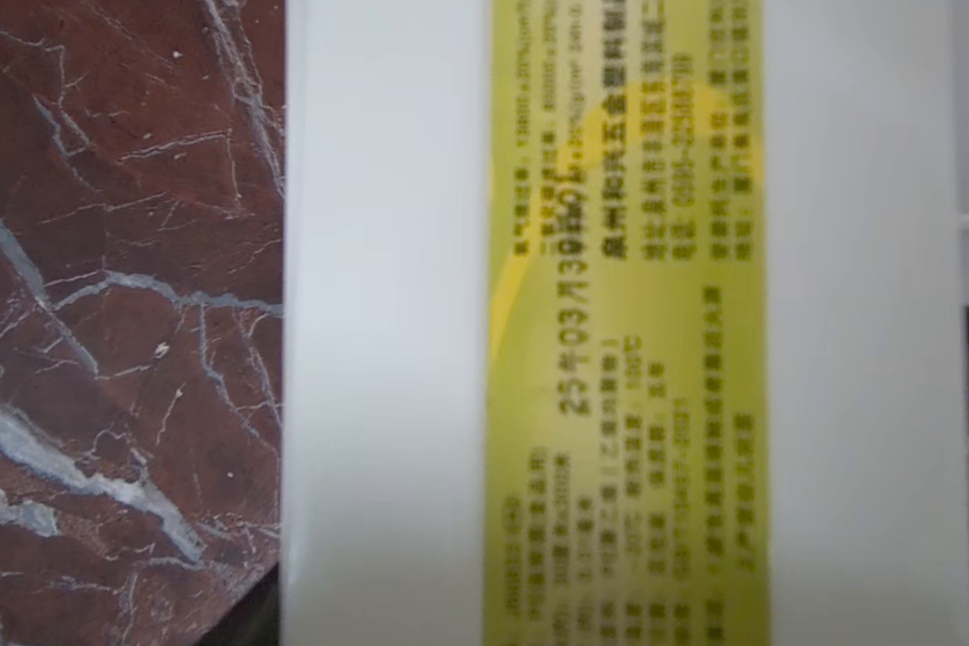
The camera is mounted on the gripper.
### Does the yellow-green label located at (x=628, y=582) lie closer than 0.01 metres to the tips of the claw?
Nope

